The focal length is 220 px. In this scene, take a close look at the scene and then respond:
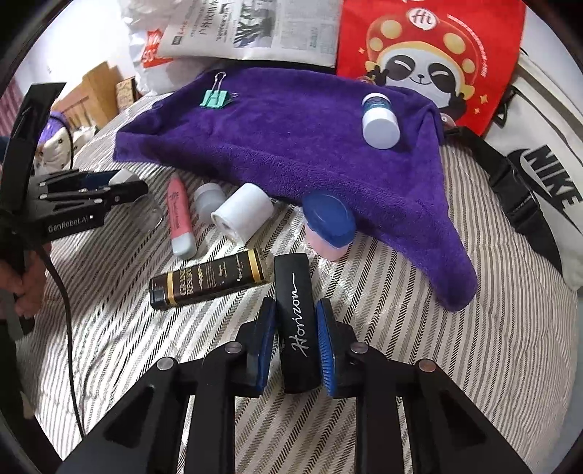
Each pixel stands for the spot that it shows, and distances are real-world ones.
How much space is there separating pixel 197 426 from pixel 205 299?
9.2 cm

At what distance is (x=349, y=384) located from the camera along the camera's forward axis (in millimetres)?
65

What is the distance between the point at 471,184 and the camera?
187 millimetres

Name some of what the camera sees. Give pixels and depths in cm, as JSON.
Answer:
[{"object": "white cylindrical bottle", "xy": [242, 213], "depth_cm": 13.0}, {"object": "black Horizon case", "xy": [297, 321], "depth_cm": 11.2}, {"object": "blue oval lid", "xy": [330, 222], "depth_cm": 11.5}]

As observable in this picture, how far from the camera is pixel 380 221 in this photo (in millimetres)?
132

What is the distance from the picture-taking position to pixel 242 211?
13.1 centimetres

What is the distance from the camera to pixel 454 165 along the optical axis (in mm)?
201

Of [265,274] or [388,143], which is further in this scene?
[388,143]

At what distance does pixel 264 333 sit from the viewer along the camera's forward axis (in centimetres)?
8.9

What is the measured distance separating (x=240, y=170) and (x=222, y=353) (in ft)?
0.386

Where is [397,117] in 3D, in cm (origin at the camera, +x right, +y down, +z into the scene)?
(12.3, -15.9, 22.0)

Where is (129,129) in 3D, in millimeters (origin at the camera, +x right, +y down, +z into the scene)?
(-201, -143, 186)

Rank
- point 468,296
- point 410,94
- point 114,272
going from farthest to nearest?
point 410,94
point 114,272
point 468,296

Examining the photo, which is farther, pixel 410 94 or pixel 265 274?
pixel 410 94

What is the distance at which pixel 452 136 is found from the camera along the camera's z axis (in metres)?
0.211

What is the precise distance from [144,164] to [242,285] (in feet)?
0.635

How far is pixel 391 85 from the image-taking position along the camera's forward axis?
216 mm

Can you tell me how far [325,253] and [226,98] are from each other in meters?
0.250
